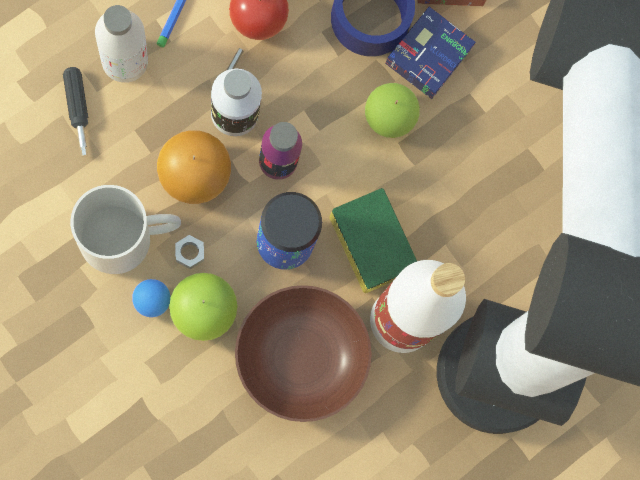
the screwdriver @ (x=76, y=104) z-depth: 5.1 ft
camera-to-ball @ (x=151, y=298) distance: 4.9 ft
camera depth of the spot at pixel (x=550, y=134): 5.3 ft
depth at the bowl @ (x=303, y=353): 5.1 ft
line length the screwdriver @ (x=76, y=104) to the spot at pixel (x=550, y=134): 1.8 ft
the sponge @ (x=372, y=239) observed depth: 5.1 ft
the spot at pixel (x=301, y=346) camera range: 5.1 ft
